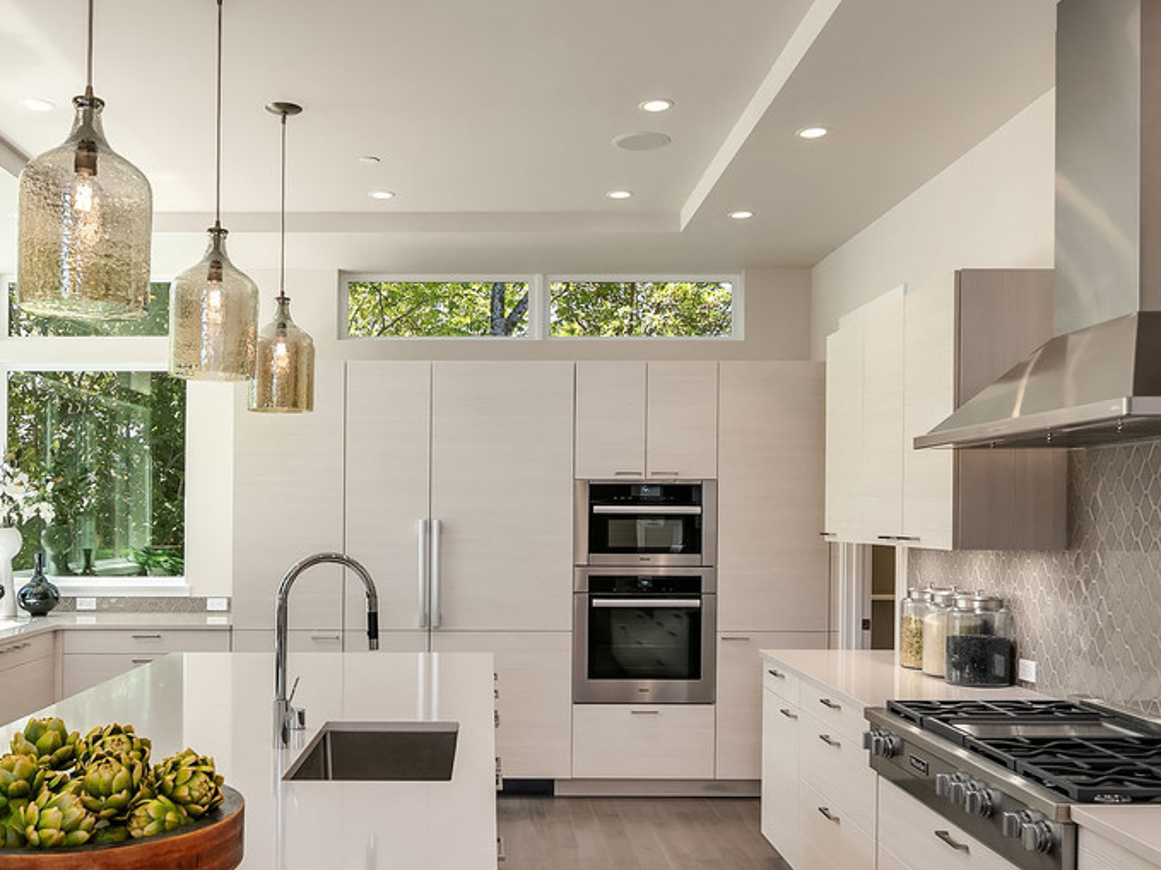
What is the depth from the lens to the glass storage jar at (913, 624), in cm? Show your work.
Edges: (913, 588), (909, 669)
Actual span across the line of sight ≈ 28.0 cm
Span in the image = √((913 − 909)² + (669 − 588)²) = 81 px
Focal length ≈ 1100 px
Depth = focal length × actual span / span in the image = 1100 × 28.0 / 81 = 380.2 cm
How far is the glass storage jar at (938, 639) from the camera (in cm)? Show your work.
Edges: (941, 589), (930, 676)
Actual span across the line of sight ≈ 28.7 cm
Span in the image = √((941 − 930)² + (676 − 589)²) = 88 px
Depth = focal length × actual span / span in the image = 1100 × 28.7 / 88 = 358.8 cm
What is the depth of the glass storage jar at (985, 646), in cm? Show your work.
Edges: (981, 593), (981, 687)
Actual span across the line of sight ≈ 29.2 cm
Span in the image = 687 − 593 = 94 px
Depth = focal length × actual span / span in the image = 1100 × 29.2 / 94 = 341.7 cm
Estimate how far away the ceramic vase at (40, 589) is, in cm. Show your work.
Edges: (38, 552), (37, 617)
Actual span across the line of sight ≈ 32.1 cm
Span in the image = √((38 − 37)² + (617 − 552)²) = 65 px
Depth = focal length × actual span / span in the image = 1100 × 32.1 / 65 = 543.2 cm
